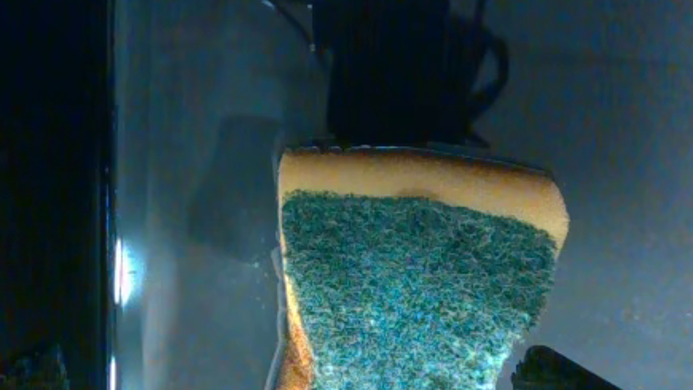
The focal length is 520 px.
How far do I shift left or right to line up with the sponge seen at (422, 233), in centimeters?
Right by 2.4 centimeters.

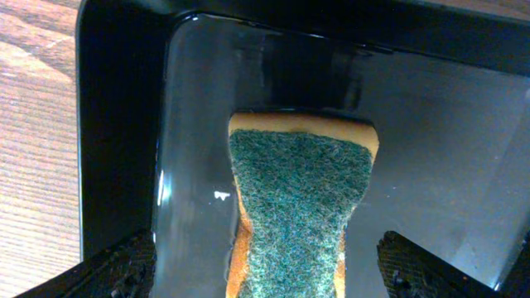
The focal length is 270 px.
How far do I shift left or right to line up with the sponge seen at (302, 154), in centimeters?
Right by 1.3 centimeters.

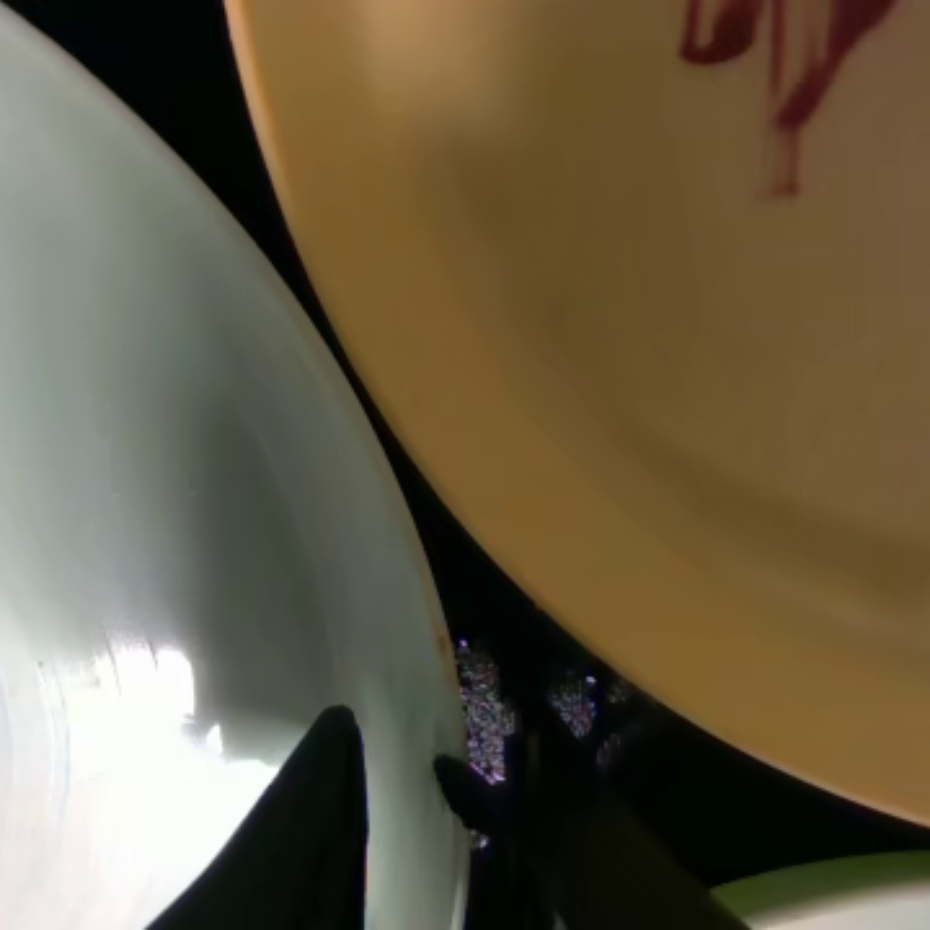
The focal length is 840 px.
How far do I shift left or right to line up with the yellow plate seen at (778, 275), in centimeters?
Right by 3.9 centimeters.

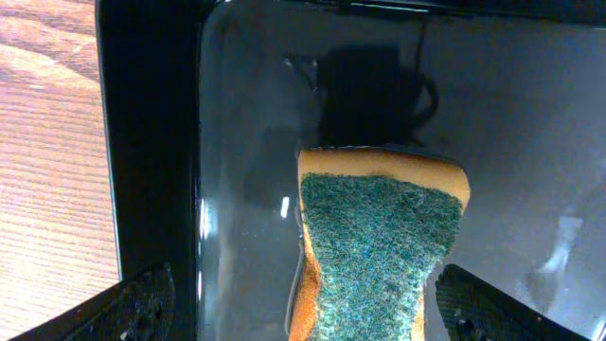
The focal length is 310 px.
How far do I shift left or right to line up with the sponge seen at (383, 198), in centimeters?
Right by 2.5 centimeters.

